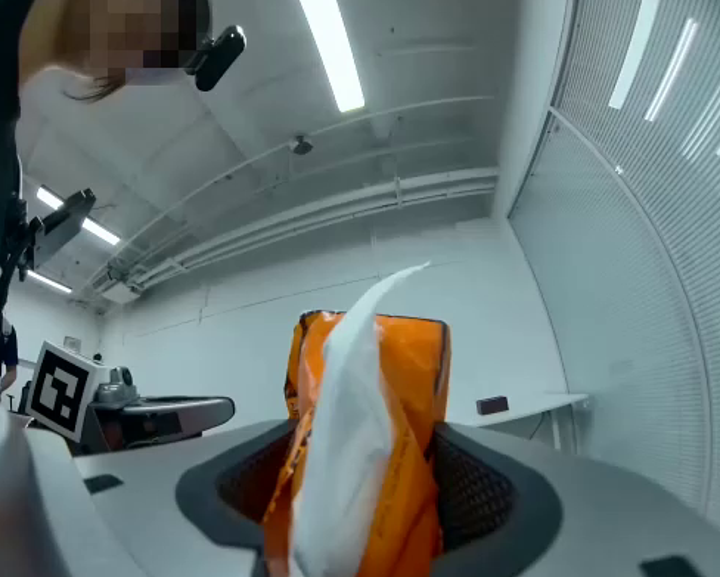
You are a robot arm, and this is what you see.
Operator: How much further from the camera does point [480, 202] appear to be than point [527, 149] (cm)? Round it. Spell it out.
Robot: One hundred eight centimetres
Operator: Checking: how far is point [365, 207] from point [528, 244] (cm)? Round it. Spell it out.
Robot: One hundred seventy-seven centimetres
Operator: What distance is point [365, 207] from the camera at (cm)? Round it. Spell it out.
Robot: Two hundred forty-five centimetres
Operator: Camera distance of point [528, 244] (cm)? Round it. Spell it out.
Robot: One hundred ninety-two centimetres
